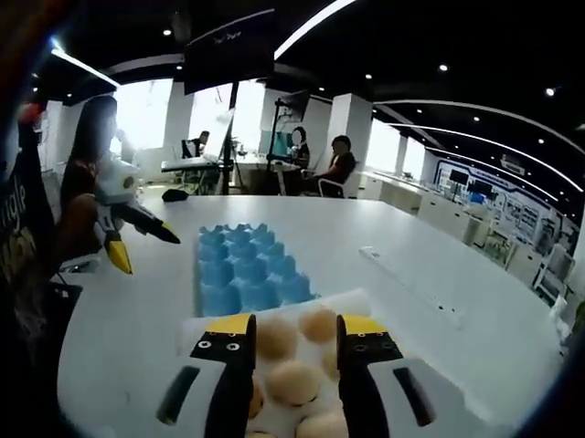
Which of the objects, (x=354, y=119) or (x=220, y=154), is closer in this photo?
(x=220, y=154)

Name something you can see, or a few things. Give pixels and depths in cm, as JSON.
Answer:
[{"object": "white tray", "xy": [352, 301], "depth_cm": 22.5}]

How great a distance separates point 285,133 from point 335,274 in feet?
5.798

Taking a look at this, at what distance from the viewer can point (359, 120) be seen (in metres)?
3.843

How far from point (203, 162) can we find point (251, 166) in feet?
4.738

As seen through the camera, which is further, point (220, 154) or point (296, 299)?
point (220, 154)

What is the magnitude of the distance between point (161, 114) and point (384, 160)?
6.331 metres

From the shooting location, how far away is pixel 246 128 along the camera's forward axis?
12.958 feet

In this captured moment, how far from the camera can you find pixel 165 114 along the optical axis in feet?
10.360

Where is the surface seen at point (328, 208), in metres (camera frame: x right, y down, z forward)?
(0.125, -0.067, 0.724)

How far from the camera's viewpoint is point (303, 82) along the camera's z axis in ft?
11.990

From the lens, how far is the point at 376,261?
39.7 cm

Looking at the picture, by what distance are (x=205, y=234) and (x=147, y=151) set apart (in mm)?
4748

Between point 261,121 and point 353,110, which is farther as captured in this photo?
point 261,121

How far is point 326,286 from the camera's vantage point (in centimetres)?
30.0

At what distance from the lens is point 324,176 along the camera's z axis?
206.7 cm

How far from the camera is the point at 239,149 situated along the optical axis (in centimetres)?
305.7

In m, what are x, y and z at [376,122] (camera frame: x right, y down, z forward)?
(2.417, -3.109, 4.821)
